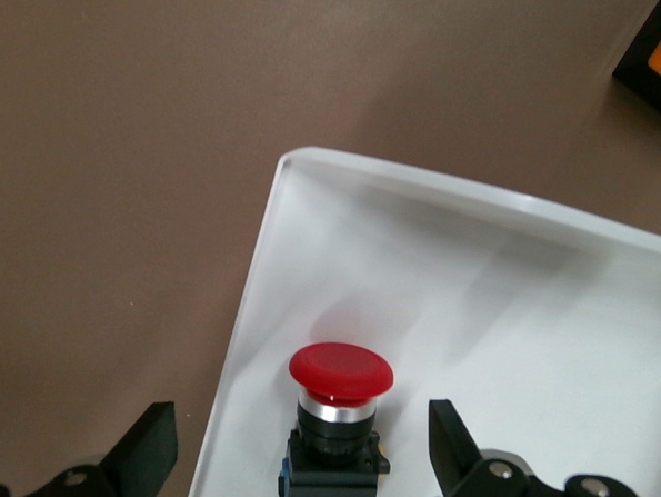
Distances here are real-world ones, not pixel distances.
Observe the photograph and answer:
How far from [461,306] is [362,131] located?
16.8 centimetres

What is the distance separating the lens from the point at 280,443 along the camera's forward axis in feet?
0.632

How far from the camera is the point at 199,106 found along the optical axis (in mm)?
293

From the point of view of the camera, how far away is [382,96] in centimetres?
30.9

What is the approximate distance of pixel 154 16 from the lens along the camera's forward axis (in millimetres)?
281

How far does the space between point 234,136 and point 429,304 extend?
0.187 m

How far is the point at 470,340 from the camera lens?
0.192 meters

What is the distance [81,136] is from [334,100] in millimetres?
173

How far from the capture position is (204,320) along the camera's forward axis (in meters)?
0.314

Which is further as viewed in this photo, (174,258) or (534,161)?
(534,161)

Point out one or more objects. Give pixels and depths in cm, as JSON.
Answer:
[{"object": "red-capped button", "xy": [341, 374], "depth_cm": 16.2}]

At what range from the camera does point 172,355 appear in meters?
0.315

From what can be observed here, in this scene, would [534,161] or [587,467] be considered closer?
[587,467]

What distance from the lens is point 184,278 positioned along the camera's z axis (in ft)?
1.010

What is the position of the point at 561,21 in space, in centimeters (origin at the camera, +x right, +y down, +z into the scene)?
(17.2, -16.9, 31.9)

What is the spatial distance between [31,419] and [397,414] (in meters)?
0.275

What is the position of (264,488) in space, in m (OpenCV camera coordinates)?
(-0.030, 0.112, 0.197)

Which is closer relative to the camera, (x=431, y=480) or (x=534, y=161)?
(x=431, y=480)
